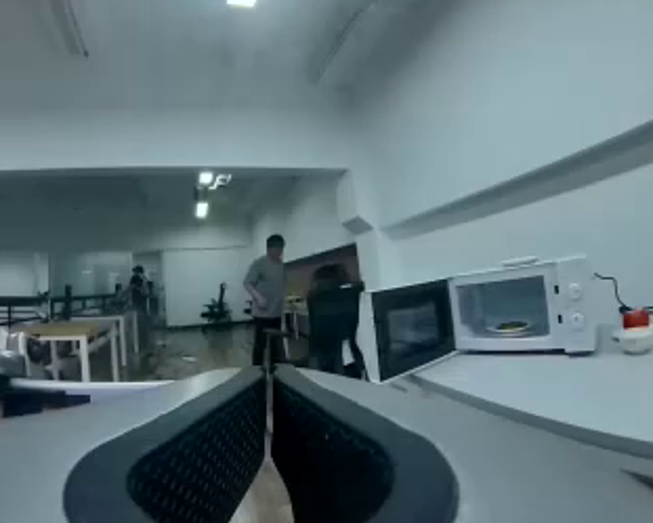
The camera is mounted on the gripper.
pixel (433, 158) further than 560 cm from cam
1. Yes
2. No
2.
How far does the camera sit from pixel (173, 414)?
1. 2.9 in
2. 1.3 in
1.
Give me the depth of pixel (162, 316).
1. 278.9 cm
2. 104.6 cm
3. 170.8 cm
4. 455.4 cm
4.
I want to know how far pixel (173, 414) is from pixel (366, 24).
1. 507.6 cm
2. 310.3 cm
2.
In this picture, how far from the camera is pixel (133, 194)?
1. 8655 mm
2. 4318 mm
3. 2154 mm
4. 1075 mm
2.
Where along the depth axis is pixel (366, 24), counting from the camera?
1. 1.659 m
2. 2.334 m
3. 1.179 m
2.
